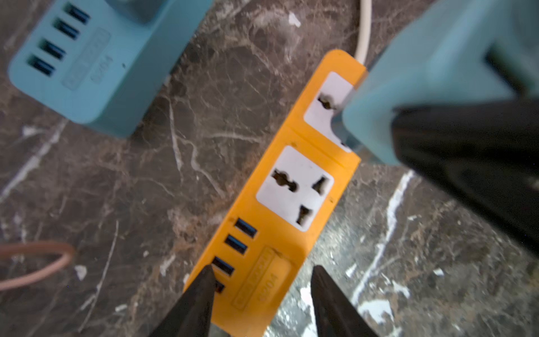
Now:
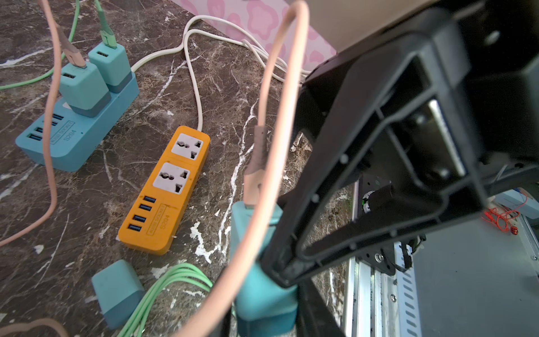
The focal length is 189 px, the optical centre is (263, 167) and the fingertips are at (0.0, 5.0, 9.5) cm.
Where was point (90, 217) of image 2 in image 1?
[148, 233]
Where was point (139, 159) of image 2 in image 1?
[228, 129]
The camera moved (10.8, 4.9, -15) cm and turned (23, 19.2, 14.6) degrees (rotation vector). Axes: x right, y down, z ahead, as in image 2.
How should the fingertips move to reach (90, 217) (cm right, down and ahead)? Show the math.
Match in image 1: (148, 233)
Lens distortion: small
With the camera's turn undone = (148, 233) rotated by (-23, -19.2, -14.6) degrees = (6, 468)
Disparity in y = 468 - 217 = 251 px
Pixels from centre = 468 - 167 = 301 px
Depth = (focal length · move down - pixels from centre · move ahead) / disparity = (189 · 4.9 - 301 · (-15)) / 251 = (926.1 - (-4515)) / 251 = 5441.1 / 251 = 21.7 cm
Right of the camera ≈ -19.9 cm
Down from the camera ≈ 5.4 cm
From the fingertips = (right, down, depth) - fingertips = (-19.9, 5.4, 21.7) - (0.0, 5.0, 9.5) = (-19.9, 0.4, 12.2) cm
Between the fingers? no
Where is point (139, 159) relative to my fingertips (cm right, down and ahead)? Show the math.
Match in image 1: (228, 129)
Lens distortion: small
With the camera's turn undone = (228, 129) rotated by (-23, -19.2, -14.6) degrees = (155, 227)
Disparity in y = 227 - 159 = 68 px
Pixels from centre = 227 - 167 = 60 px
Depth = (focal length · move down - pixels from centre · move ahead) / disparity = (189 · 4.9 - 60 · (-15)) / 68 = (926.1 - (-900)) / 68 = 1826.1 / 68 = 26.9 cm
Right of the camera = (x - centre x) · depth / focal length = (139 - 263) · 26.9 / 189 = -17.6 cm
Down from the camera = (y - centre y) · depth / focal length = (159 - 167) · 26.9 / 189 = -1.1 cm
From the fingertips = (right, down, depth) - fingertips = (-17.6, -1.1, 26.9) - (0.0, 5.0, 9.5) = (-17.6, -6.1, 17.4) cm
Between the fingers? no
